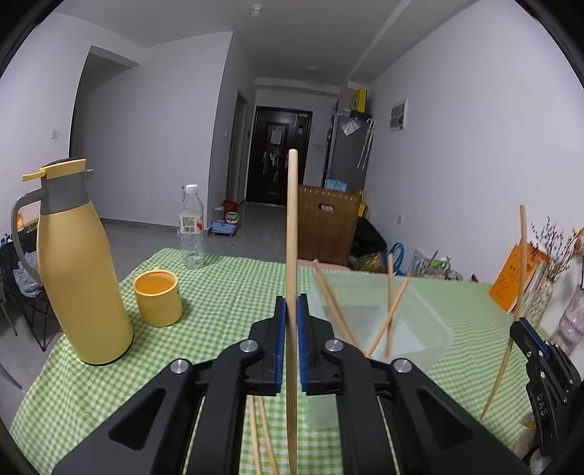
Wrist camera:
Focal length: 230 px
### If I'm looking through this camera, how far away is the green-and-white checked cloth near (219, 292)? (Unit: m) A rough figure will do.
Looks like 0.51 m.

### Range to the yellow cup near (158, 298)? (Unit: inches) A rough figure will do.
Somewhere near 13 in.

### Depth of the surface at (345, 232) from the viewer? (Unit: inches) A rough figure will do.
I'd say 51 in.

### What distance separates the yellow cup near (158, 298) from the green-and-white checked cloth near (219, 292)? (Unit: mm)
Straight line: 179 mm.

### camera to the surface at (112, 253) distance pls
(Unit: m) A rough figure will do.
Around 1.90 m.

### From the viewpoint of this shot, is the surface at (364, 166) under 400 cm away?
yes

